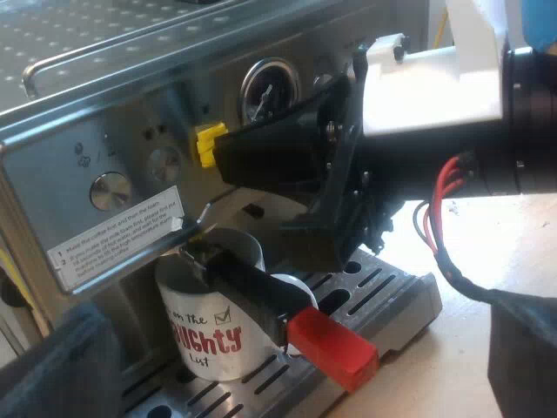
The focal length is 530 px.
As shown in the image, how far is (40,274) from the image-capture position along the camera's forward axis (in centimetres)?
24.0

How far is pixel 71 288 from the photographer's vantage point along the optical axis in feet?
0.829

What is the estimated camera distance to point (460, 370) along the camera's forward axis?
0.475 metres

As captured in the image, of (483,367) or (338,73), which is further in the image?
(483,367)

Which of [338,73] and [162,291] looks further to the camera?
[162,291]

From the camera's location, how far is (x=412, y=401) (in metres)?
0.454

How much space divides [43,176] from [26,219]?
0.020 meters

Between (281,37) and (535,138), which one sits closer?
(535,138)

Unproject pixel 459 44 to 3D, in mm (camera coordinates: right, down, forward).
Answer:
(69, -70, 210)

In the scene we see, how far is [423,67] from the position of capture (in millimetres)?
229

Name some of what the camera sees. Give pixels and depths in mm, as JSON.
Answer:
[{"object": "locked holder", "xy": [251, 286], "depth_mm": 297}, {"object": "drip tray", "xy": [387, 300], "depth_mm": 475}]

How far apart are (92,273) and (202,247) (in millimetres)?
83

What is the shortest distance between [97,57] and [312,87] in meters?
0.127

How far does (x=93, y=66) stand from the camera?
0.234 meters

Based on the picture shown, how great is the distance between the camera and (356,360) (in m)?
0.254

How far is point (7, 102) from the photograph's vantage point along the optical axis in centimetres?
21.5

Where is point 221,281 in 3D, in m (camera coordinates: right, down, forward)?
(-0.038, 0.035, 0.310)
